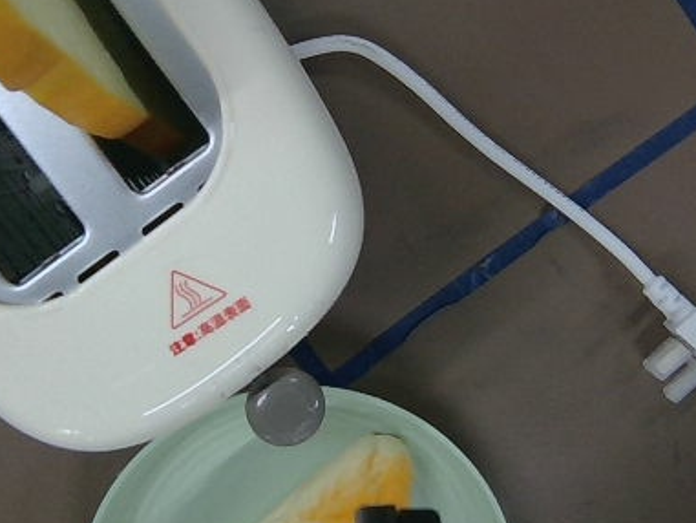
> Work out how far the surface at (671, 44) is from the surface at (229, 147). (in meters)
Approximately 0.253 meters.
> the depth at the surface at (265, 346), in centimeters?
Approximately 23.4 centimeters.
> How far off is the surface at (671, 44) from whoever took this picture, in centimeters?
Approximately 38.8 centimeters.
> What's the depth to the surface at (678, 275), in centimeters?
Approximately 40.3 centimeters.
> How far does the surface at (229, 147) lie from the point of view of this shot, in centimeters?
Approximately 22.5 centimeters.
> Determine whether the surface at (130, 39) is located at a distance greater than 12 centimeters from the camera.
Yes.
